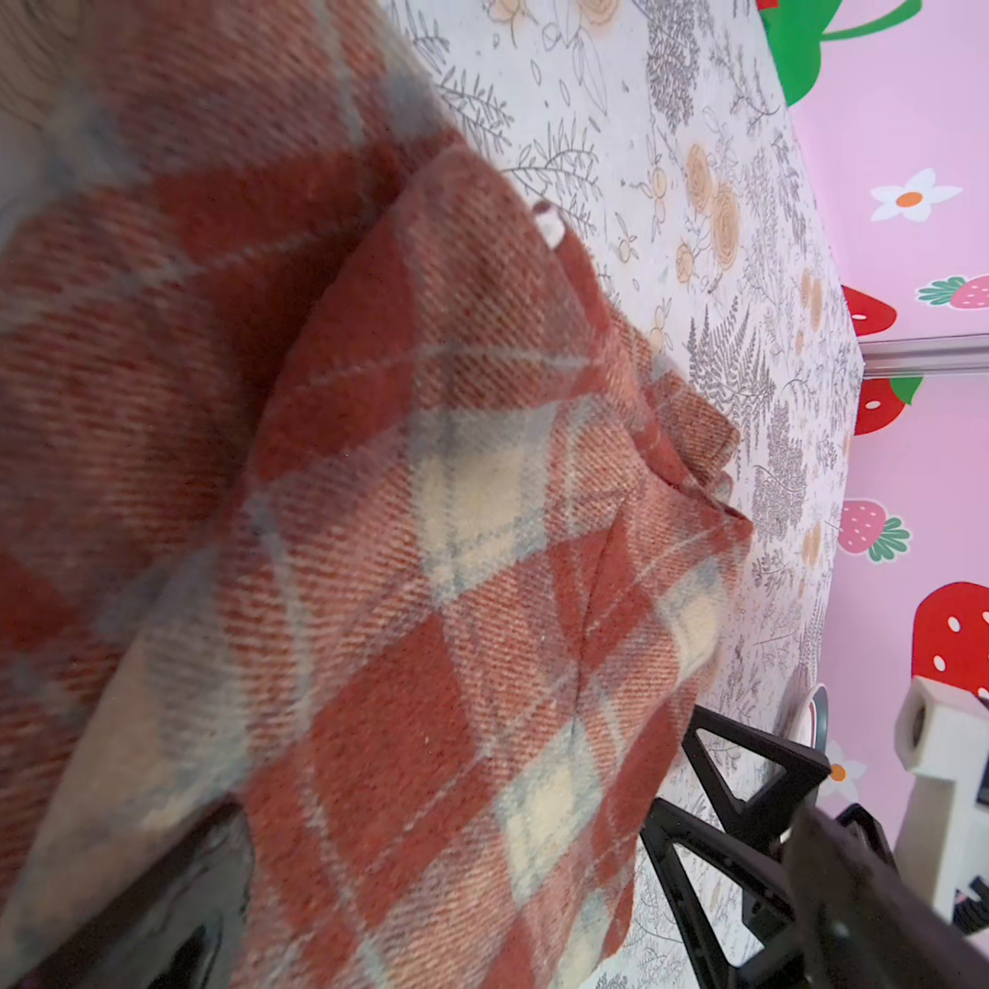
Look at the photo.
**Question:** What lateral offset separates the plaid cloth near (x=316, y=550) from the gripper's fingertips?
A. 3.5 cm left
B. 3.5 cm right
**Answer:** A.

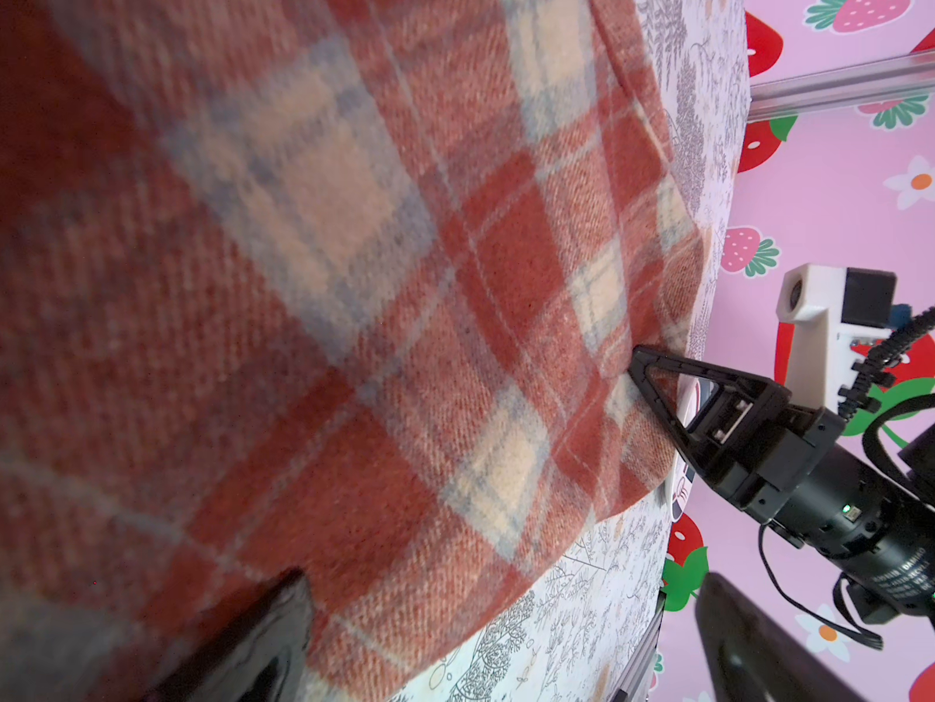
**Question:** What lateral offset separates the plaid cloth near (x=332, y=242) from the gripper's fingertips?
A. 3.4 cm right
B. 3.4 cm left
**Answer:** B.

